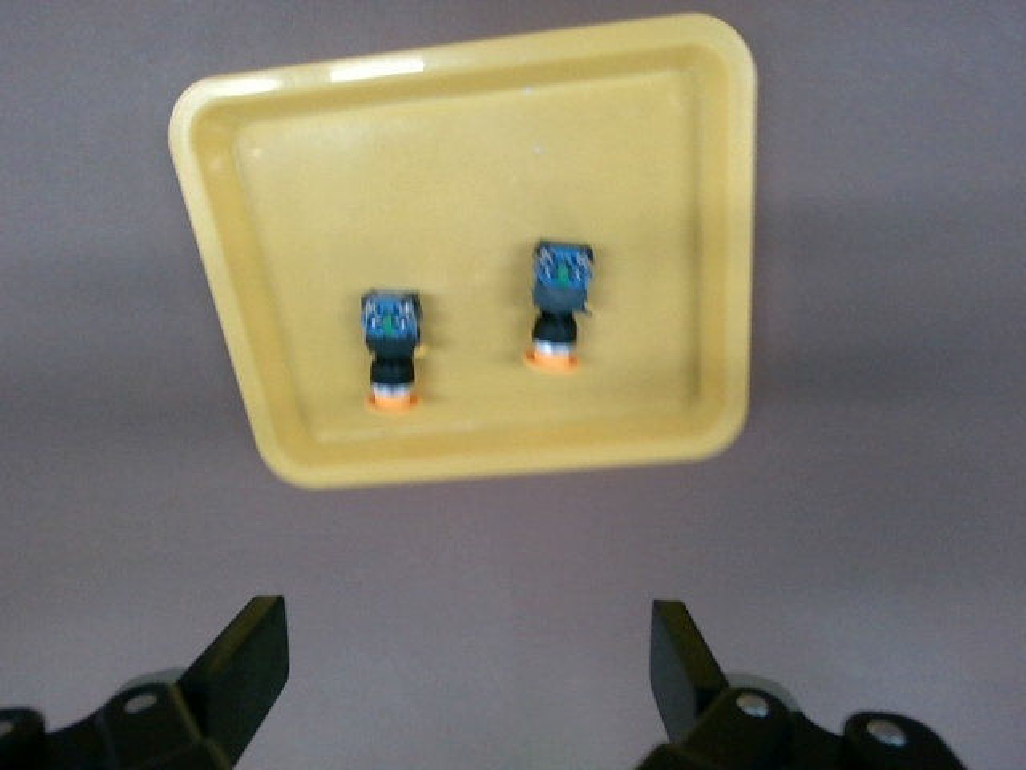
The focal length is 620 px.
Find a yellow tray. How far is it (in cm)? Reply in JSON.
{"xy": [483, 145], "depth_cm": 37.6}
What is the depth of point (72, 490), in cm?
47.8
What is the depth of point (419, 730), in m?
0.560
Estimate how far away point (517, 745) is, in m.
0.563
